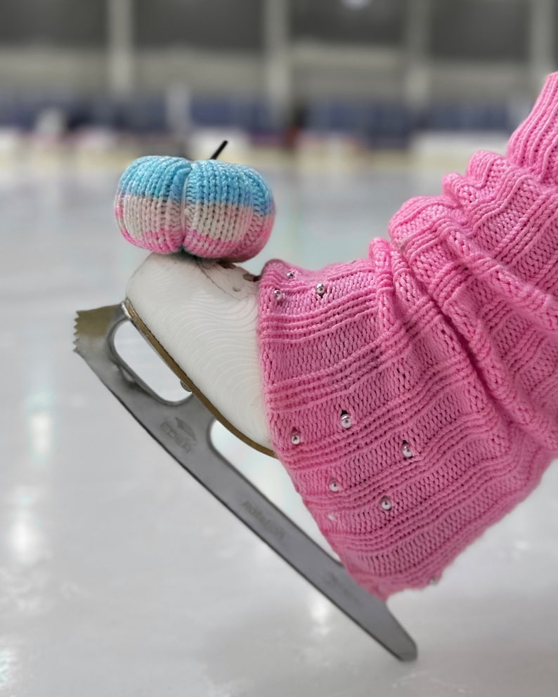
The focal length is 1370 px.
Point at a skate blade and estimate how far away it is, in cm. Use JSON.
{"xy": [226, 478], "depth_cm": 79.5}
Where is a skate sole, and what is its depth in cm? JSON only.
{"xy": [187, 379], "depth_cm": 73.3}
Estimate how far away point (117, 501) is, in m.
1.042
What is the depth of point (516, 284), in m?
0.698
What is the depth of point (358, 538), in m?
0.749
